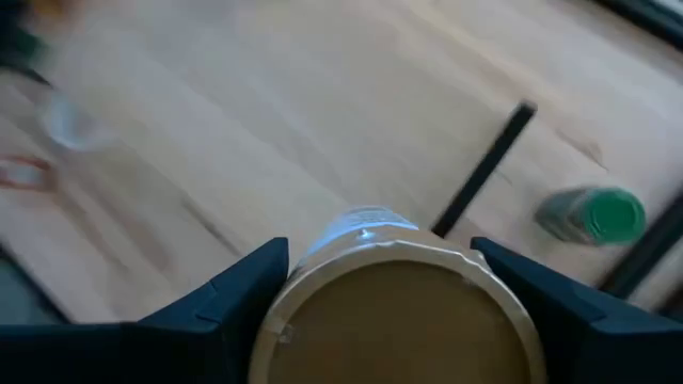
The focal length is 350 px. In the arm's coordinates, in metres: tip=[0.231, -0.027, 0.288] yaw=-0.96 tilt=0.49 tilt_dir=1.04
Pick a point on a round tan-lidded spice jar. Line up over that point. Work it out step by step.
Round tan-lidded spice jar: at (397, 314)
Spot straight below the gripper: (381, 253)
Gap right in the picture ≈ 0.007 m
Gap up in the picture ≈ -0.009 m
Picture right, in the arm's axes = (cos(yaw), sin(yaw)) = (cos(-0.96), sin(-0.96)) = (0.574, -0.819)
Picture up, in the arm's axes = (-sin(yaw), cos(yaw)) = (0.819, 0.574)
Move = gap right × picture right + gap up × picture up = 0.007 × (0.574, -0.819) + (-0.009) × (0.819, 0.574) = (-0.003, -0.011) m
New position = tip + move = (0.231, -0.027) + (-0.003, -0.011) = (0.228, -0.038) m
Length of the move = √((-0.003)² + (-0.011)²) = 0.011 m
Lined up before the move (within 0.02 m)? 0.011 < 0.02, so yes
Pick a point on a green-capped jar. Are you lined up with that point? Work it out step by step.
Green-capped jar: at (592, 217)
Spot straight below the gripper: (381, 253)
Gap right in the picture ≈ 0.144 m
Gap up in the picture ≈ 0.015 m
Picture right, in the arm's axes = (cos(yaw), sin(yaw)) = (cos(-0.96), sin(-0.96)) = (0.574, -0.819)
Picture up, in the arm's axes = (-sin(yaw), cos(yaw)) = (0.819, 0.574)
Move = gap right × picture right + gap up × picture up = 0.144 × (0.574, -0.819) + 0.015 × (0.819, 0.574) = (0.095, -0.109) m
New position = tip + move = (0.231, -0.027) + (0.095, -0.109) = (0.326, -0.136) m
Length of the move = √(0.095² + (-0.109)²) = 0.145 m
Lined up (within 0.02 m)? 0.145 ≥ 0.02, so no
